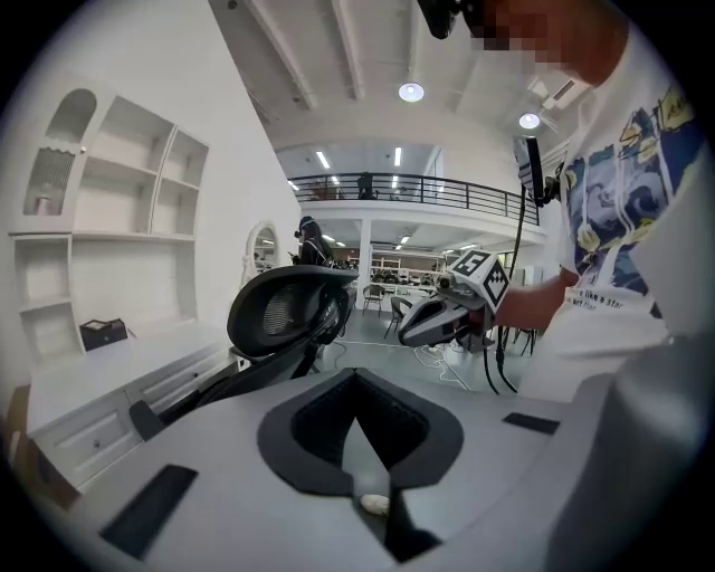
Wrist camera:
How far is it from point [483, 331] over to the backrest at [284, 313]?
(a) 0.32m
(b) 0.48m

(a)

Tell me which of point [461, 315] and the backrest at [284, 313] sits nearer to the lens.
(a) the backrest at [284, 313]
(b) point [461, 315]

(b)

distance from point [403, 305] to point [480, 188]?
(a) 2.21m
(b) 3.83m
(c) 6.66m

(b)

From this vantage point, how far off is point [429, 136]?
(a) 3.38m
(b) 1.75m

(a)

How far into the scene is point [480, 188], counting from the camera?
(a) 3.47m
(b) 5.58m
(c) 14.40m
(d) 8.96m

(a)

